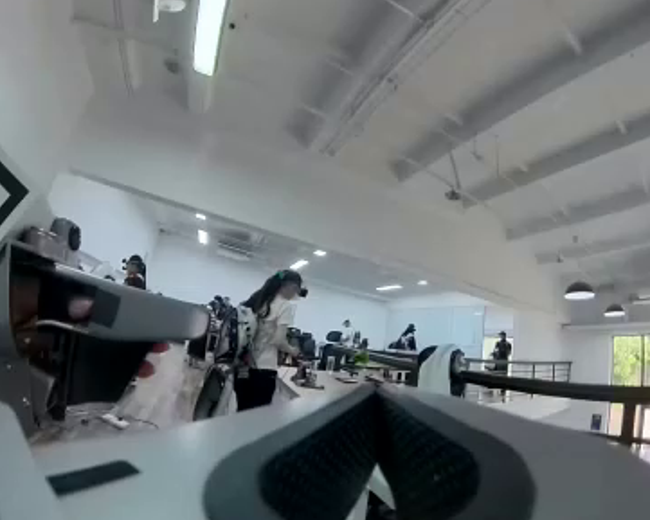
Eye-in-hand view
**Which is nearest the camera out of point (445, 360) and point (632, 240)? Reply in plain English.**
Looks like point (445, 360).

**Can you tell how much farther the camera is from point (595, 161) than from point (487, 81)? Reply in plain English.**
Around 0.36 m, I think.

**Depth ordering question: point (438, 245) in front of point (195, 179) relative to the camera? (yes/no)**
no

**point (236, 206) further than 7 m from cam
(yes/no)**
no

**If I drew a straight line from point (487, 81) to point (445, 360), how long would it be? Reply in plain English.**
roughly 2.77 m

